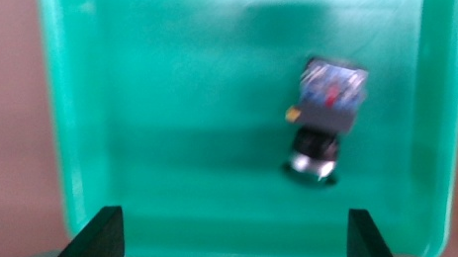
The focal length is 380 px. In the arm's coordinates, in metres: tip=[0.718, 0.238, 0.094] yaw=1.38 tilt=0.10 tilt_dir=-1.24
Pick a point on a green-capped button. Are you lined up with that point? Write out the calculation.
Green-capped button: at (326, 113)
Where the gripper would land: (260, 142)
Gap right in the picture ~ 0.042 m
Gap up in the picture ~ 0.029 m
Picture right, in the arm's axes = (cos(yaw), sin(yaw)) = (cos(1.38), sin(1.38)) = (0.190, 0.982)
Picture up, in the arm's axes = (-sin(yaw), cos(yaw)) = (-0.982, 0.190)
Move = gap right * picture right + gap up * picture up = 0.042 * (0.190, 0.982) + 0.029 * (-0.982, 0.190) = (-0.020, 0.047) m
New position = tip + move = (0.718, 0.238) + (-0.020, 0.047) = (0.698, 0.285) m
Length of the move = sqrt((-0.020)**2 + 0.047**2) = 0.051 m
Lined up (within 0.02 m)? 0.051 >= 0.02, so no
